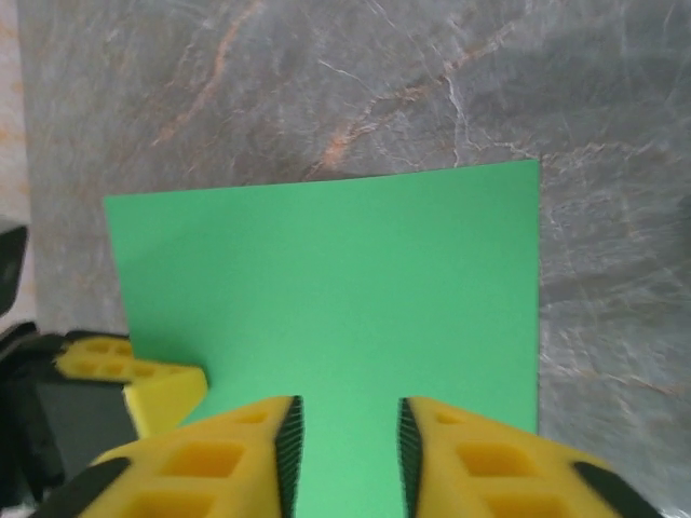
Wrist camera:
closest between the surface at <194, 241> and the surface at <623, 469>: The surface at <623, 469>
viewer distance to the surface at <29, 400>: 173 mm
estimated depth of the flat green sheet located at <323, 270>: 183 mm
